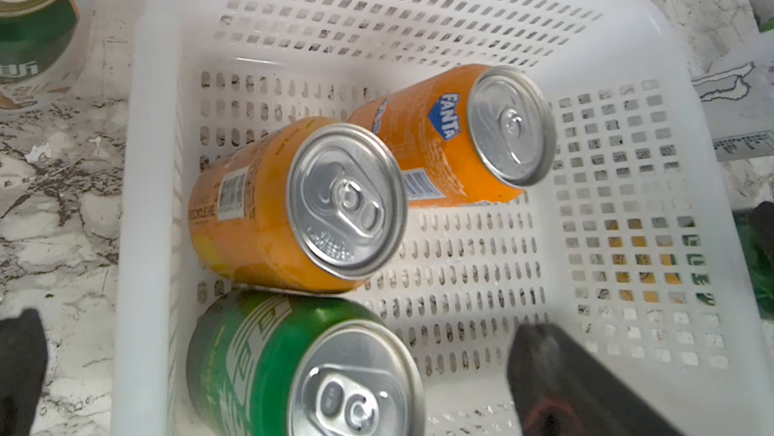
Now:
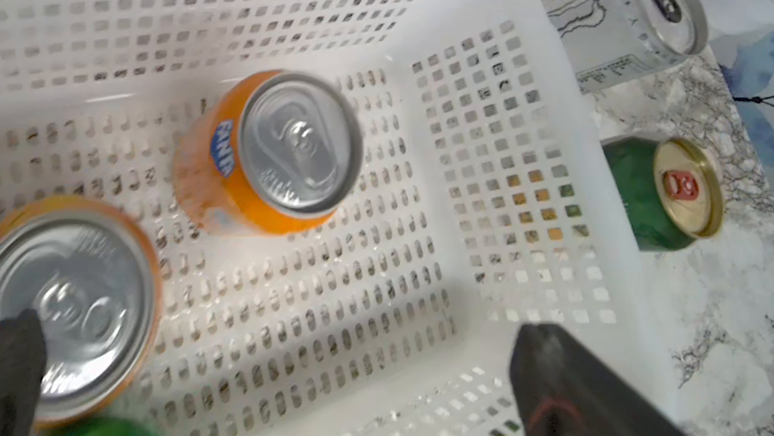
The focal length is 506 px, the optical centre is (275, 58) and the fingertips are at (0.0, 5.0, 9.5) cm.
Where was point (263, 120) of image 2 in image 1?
[484, 100]
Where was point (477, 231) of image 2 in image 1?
[586, 266]
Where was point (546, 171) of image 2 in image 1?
[671, 219]
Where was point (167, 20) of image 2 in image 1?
[376, 9]
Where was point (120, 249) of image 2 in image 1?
[384, 169]
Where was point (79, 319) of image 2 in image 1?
[358, 210]
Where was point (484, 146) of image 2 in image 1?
[608, 188]
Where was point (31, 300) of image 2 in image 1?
[328, 185]
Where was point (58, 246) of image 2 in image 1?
[344, 152]
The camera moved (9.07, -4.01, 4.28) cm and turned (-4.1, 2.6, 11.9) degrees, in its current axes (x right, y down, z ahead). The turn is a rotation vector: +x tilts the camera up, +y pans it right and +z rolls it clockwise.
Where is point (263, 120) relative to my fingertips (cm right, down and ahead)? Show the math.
Same point in image 1: (484, 100)
Lens distortion: small
With the camera's turn undone = (484, 100) rotated by (4.1, -2.6, -11.9) degrees = (458, 23)
Disparity in x = 458 - 263 = 195 px
Pixels from centre = 458 - 275 = 183 px
Depth = (focal length × move right - pixels from centre × move ahead) / disparity = (506 × 9.07 - 183 × 4.28) / 195 = (4589.42 - 783.24) / 195 = 3806.18 / 195 = 19.5 cm
Right of the camera ≈ -0.5 cm
Down from the camera ≈ 2.2 cm
From the fingertips = (right, down, depth) - fingertips = (-0.5, 2.2, 19.5) - (0.0, 5.0, 9.5) = (-0.5, -2.8, 10.0) cm
Is that point where the fingertips would close? no
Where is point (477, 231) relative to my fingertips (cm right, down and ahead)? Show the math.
Same point in image 1: (586, 266)
Lens distortion: small
With the camera's turn undone = (586, 266) rotated by (4.1, -2.6, -11.9) degrees = (580, 158)
Disparity in x = 580 - 477 = 103 px
Pixels from centre = 580 - 275 = 305 px
Depth = (focal length × move right - pixels from centre × move ahead) / disparity = (506 × 9.07 - 305 × 4.28) / 103 = (4589.42 - 1305.4) / 103 = 3284.02 / 103 = 31.9 cm
Right of the camera ≈ 12.7 cm
Down from the camera ≈ 10.2 cm
From the fingertips = (right, down, depth) - fingertips = (12.7, 10.2, 31.9) - (0.0, 5.0, 9.5) = (12.7, 5.2, 22.4) cm
Is that point where the fingertips would close? no
